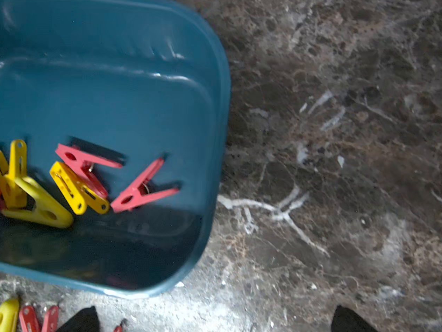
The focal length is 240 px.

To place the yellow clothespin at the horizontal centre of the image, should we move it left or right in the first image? Right
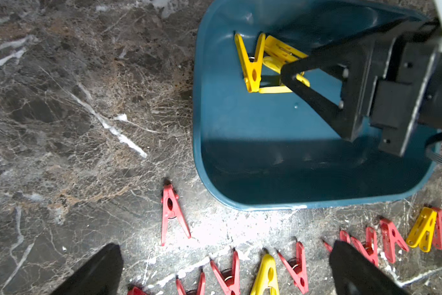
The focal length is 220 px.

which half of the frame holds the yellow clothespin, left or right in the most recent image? Right
